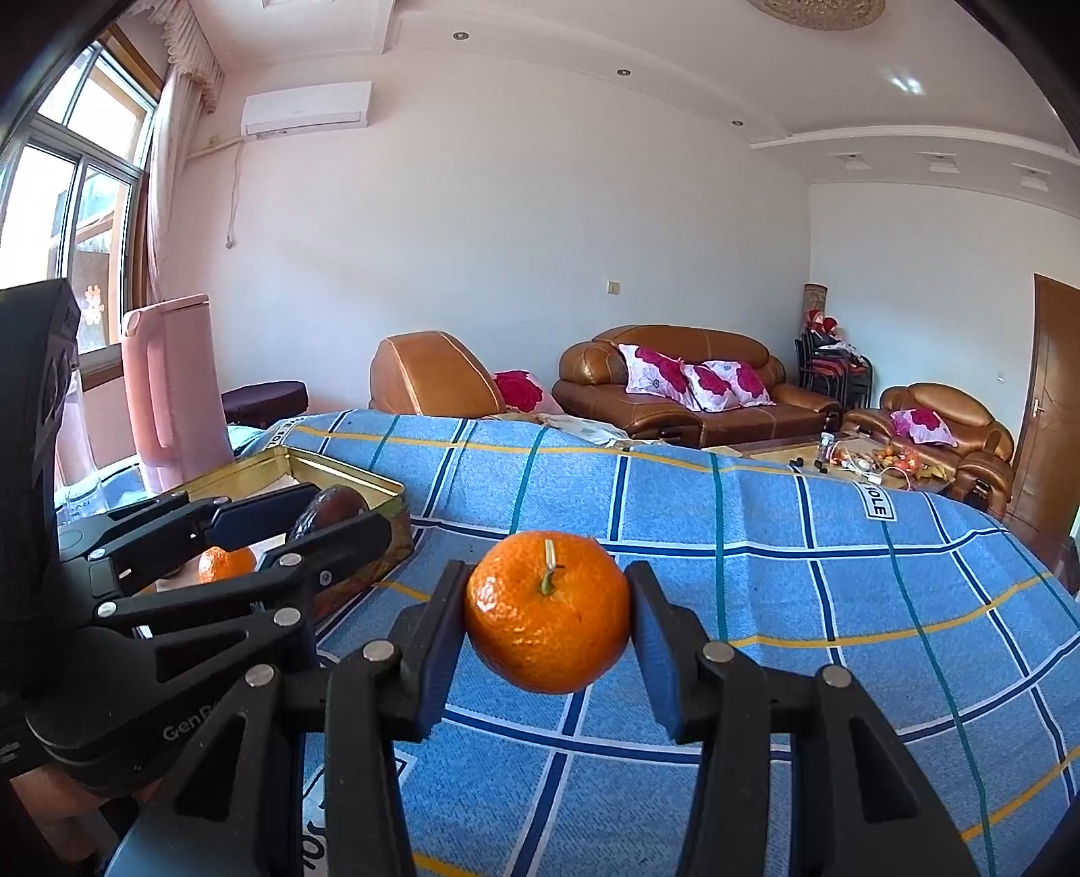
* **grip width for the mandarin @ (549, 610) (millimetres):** 41
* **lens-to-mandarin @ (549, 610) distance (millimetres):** 92
